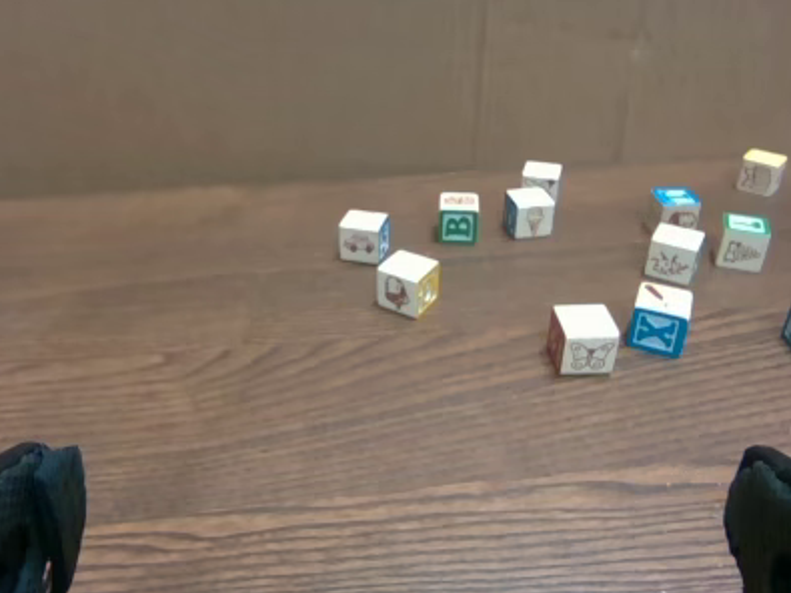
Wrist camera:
If a cloth were dragged sideways across the view toward the left, which would be the final one it met, the green-faced cube near <461, 203> or the pale wooden cube near <581, 329>?
Answer: The green-faced cube.
Which side edge, left or right, would the pale wooden cube near <581, 329> leave the frame through if it took the shortest horizontal path out?
Answer: Right.
Which of the pale wooden cube near <581, 329> or the green-faced cube near <461, 203> leaves more empty space between itself and the bottom of the image?
Answer: The green-faced cube.
